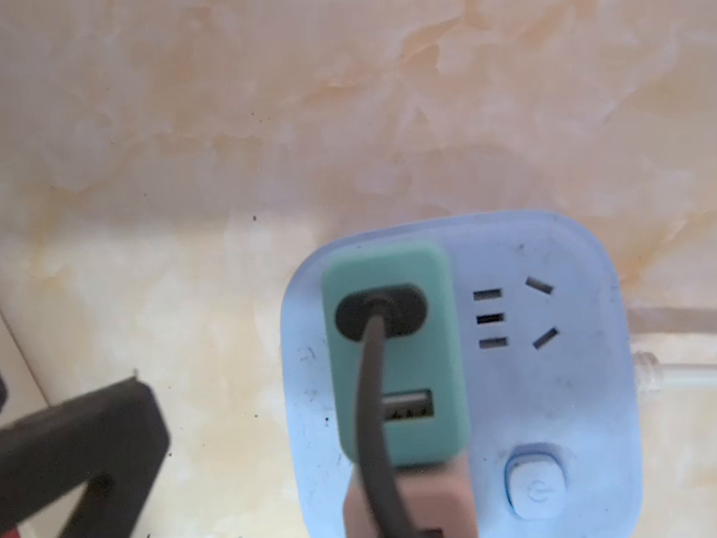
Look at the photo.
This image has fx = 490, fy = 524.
> distance from camera to the spot at (408, 113)?
around 17.3 centimeters
> Let me know the depth of the blue socket block seen at (558, 372).
around 13.3 centimeters
> Which object, the pink charger seen at (448, 507) or the spot at (214, 83), has more distance to the camera?
the spot at (214, 83)
> What distance separates the spot at (197, 429) from the camera?
around 17.9 centimeters
> The blue socket block seen at (558, 372) is how far from the pink charger seen at (448, 507)?
around 6.0 centimeters
> For this image, determine the depth of the spot at (597, 299).
around 13.3 centimeters
